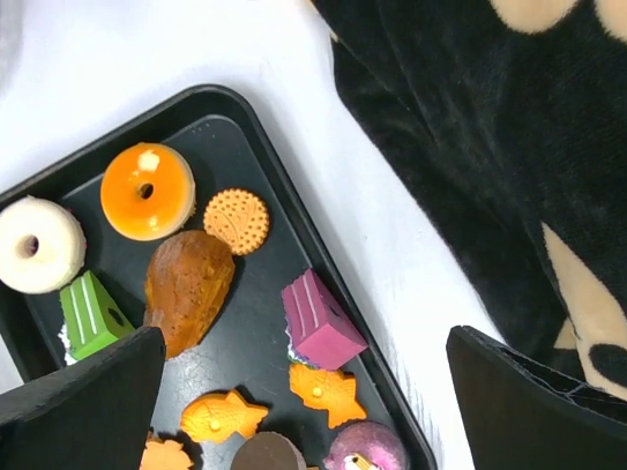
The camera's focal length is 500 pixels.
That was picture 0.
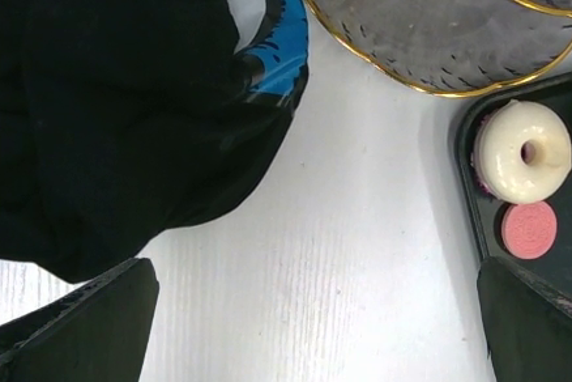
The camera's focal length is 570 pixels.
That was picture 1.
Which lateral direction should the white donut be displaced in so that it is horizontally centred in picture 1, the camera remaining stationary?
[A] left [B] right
A
